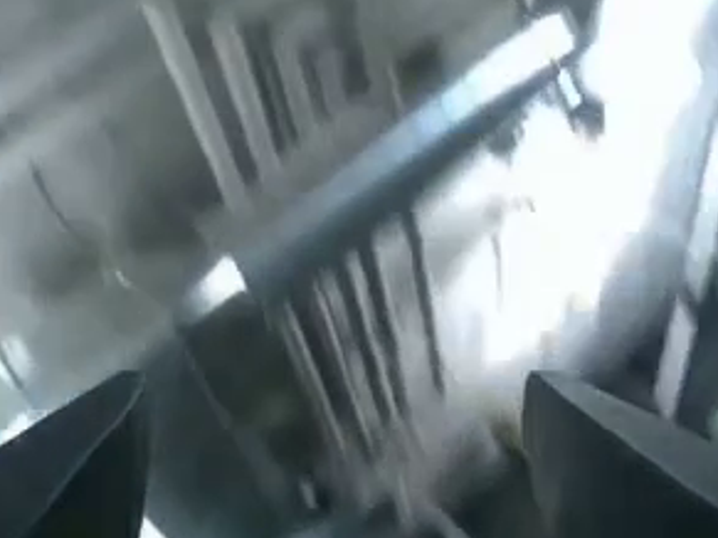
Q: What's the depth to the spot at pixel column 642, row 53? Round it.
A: ~3.3 m
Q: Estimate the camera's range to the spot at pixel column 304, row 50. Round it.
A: ~2.6 m
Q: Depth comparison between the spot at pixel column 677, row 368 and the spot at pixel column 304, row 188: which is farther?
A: the spot at pixel column 677, row 368
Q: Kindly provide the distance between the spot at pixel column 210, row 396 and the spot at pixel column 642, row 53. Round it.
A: ~2.2 m
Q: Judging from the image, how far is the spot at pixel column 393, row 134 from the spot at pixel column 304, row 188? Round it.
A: ~0.4 m
